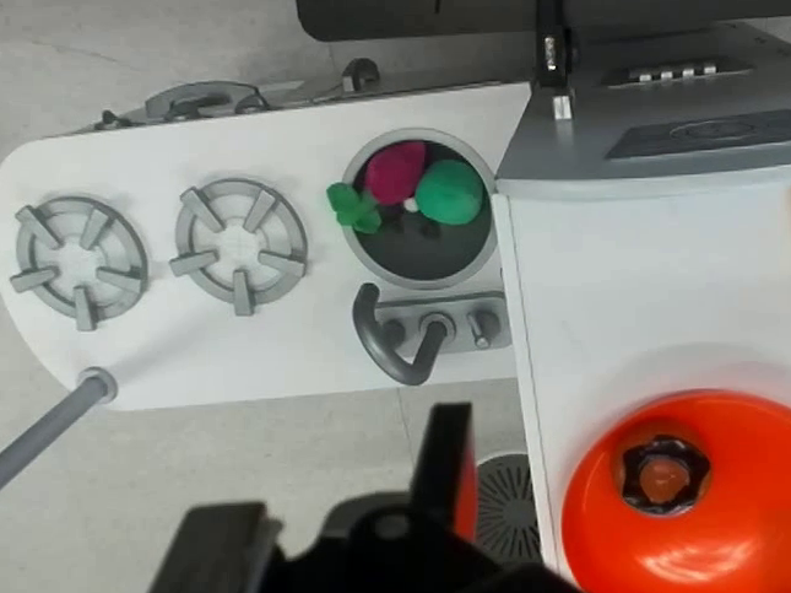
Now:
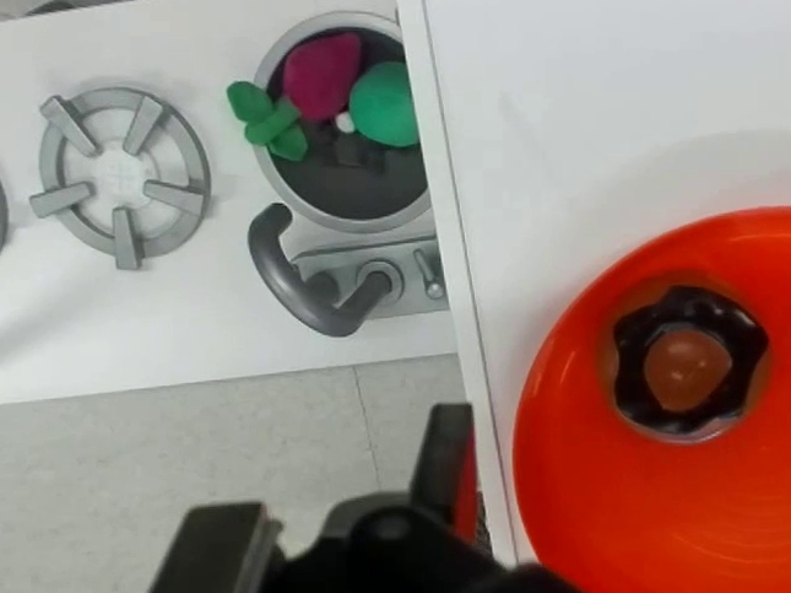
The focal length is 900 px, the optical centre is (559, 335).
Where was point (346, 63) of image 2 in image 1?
[415, 164]
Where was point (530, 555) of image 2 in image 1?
[566, 572]
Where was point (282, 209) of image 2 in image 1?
[372, 287]
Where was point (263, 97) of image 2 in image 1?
[351, 191]
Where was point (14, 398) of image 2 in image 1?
[145, 405]
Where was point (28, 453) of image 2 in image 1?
[110, 419]
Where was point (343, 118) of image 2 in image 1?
[410, 202]
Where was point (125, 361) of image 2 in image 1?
[236, 380]
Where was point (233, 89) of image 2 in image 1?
[331, 188]
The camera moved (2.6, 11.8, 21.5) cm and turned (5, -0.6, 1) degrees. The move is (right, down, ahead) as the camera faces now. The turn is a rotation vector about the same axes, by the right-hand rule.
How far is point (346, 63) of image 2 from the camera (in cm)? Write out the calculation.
In image 1: (415, 164)
Lens distortion: small
Corrected for the turn = (415, 164) rotated by (-5, 0.6, -1) degrees = (424, 247)
Parallax in y = 247 - 63 = 184 px
Pixels from centre = 247 - 335 = -88 px
Depth = (focal length · move down - pixels from centre · move ahead) / parallax = (900 · 11.8 - (-88) · 21.5) / 184 = (10620 - (-1892)) / 184 = 12512 / 184 = 68.0 cm
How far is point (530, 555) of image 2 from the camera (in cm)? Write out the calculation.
In image 1: (566, 572)
Lens distortion: small
Corrected for the turn = (566, 572) rotated by (-5, 0.6, -1) degrees = (581, 658)
Parallax in y = 658 - 555 = 103 px
Pixels from centre = 658 - 335 = 323 px
Depth = (focal length · move down - pixels from centre · move ahead) / parallax = (900 · 11.8 - 323 · 21.5) / 103 = (10620 - 6944.5) / 103 = 3675.5 / 103 = 35.7 cm
